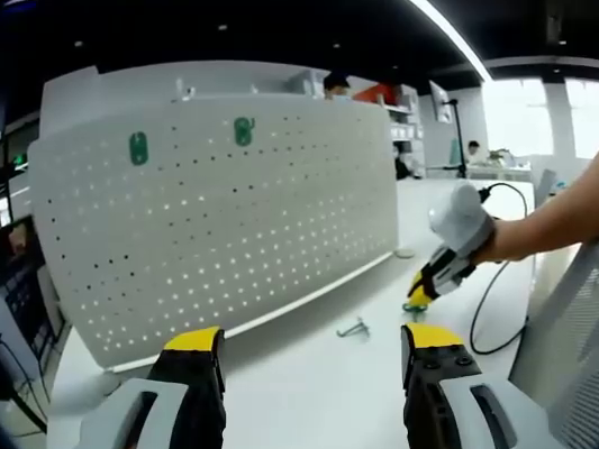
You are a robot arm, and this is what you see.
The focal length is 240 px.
* **pixel (448,298) distance to camera:** 355 mm
* **depth margin pixel (399,25) over pixel (508,285):** 1859 mm
* **pixel (163,296) z-depth:** 298 mm
* **depth reading for pixel (428,185):** 1501 mm
* **pixel (208,364) depth value:** 75 mm
* **pixel (388,231) range from camera:** 562 mm
